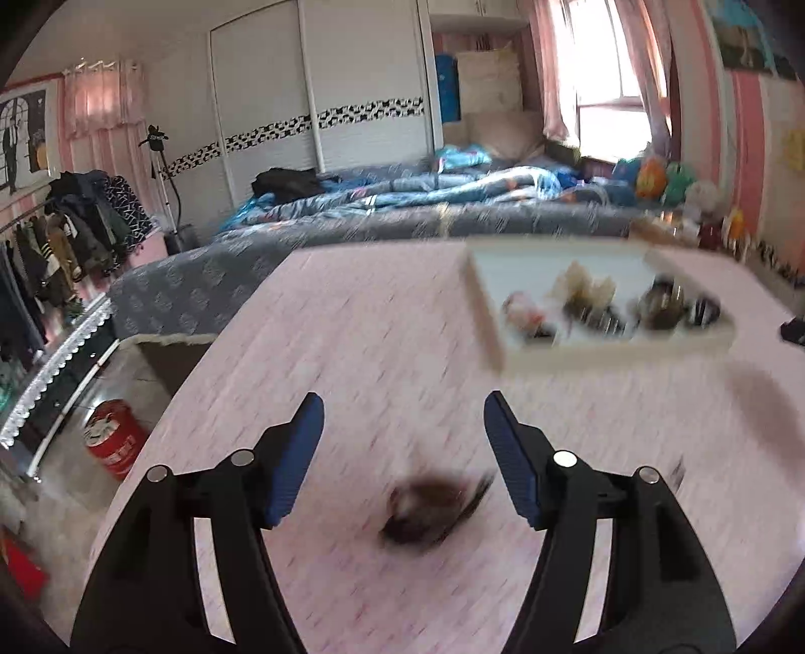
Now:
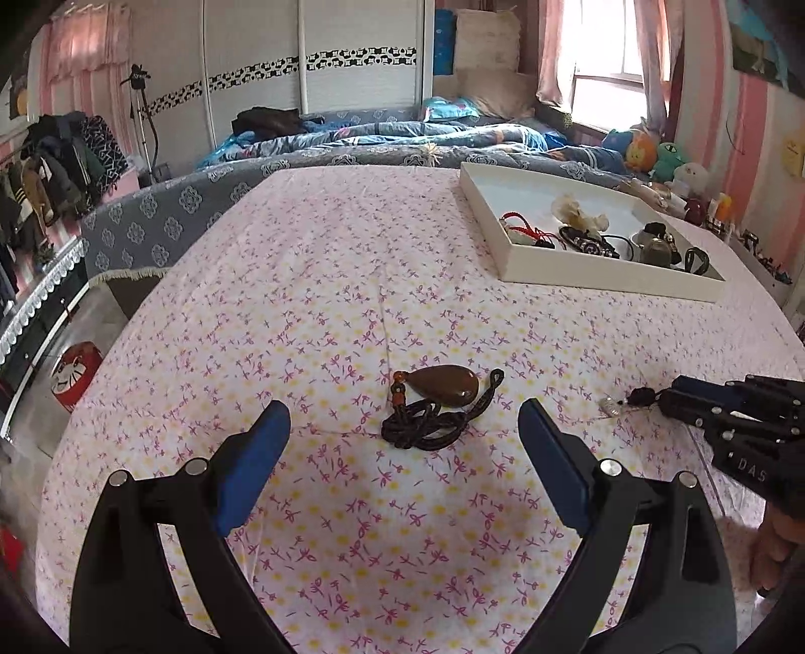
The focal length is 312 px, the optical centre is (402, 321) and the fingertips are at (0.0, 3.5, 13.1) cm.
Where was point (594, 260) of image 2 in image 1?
[593, 345]
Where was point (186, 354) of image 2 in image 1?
[215, 458]
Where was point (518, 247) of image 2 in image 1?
[516, 351]
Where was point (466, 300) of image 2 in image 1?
[465, 402]
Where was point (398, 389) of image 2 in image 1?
[396, 498]
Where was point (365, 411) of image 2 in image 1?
[369, 515]
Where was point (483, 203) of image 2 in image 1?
[486, 293]
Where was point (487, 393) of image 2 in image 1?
[477, 497]
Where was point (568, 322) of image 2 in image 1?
[565, 412]
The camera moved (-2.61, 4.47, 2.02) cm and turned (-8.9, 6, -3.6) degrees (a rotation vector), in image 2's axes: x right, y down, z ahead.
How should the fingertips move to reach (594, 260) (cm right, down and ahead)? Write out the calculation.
In image 1: (593, 345)
Lens distortion: too large to triangulate
Estimated depth: about 22.2 cm
Right of the camera: about 16.1 cm
Down from the camera: about -5.1 cm
From the fingertips = (right, down, depth) - fingertips = (16.1, -5.1, 22.2) - (0.0, 3.5, 13.1) = (16.1, -8.6, 9.1) cm
If I closed now, would that point be between the fingertips? no
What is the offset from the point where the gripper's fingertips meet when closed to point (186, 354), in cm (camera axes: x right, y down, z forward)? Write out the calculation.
In image 1: (215, 458)
Lens distortion: too large to triangulate
Estimated depth: about 17.6 cm
Right of the camera: about -14.9 cm
Down from the camera: about 2.3 cm
From the fingertips = (right, down, depth) - fingertips = (-14.9, 2.3, 17.6) - (0.0, 3.5, 13.1) = (-14.9, -1.2, 4.5) cm
If I closed now, would that point be between the fingertips? no
